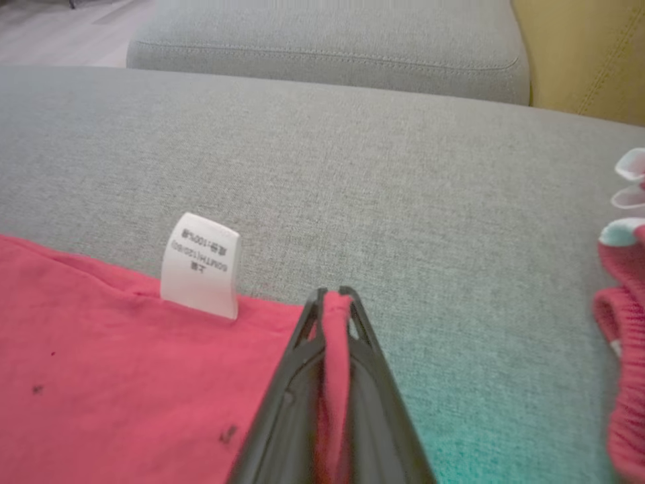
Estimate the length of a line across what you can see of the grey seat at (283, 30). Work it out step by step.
Physical span ~ 50.8 cm
Opposite edges: (152, 18), (525, 53)
Span in the image = sqrt((525 - 152)**2 + (53 - 18)**2) = 375 px
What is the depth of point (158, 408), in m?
0.10
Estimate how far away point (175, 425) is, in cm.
9.6
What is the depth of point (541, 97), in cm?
39.1
